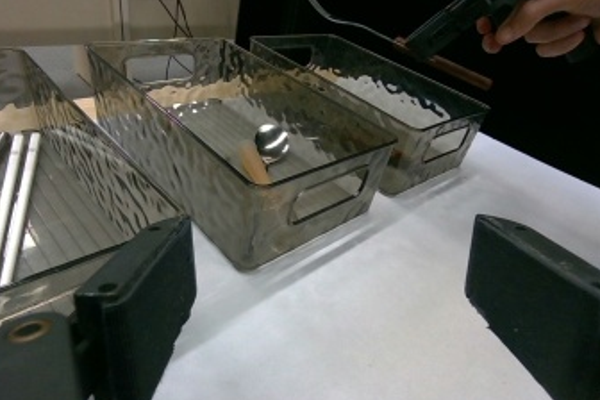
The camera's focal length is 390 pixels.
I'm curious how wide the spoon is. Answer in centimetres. 3.0 cm
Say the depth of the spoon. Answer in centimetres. 37.8 cm
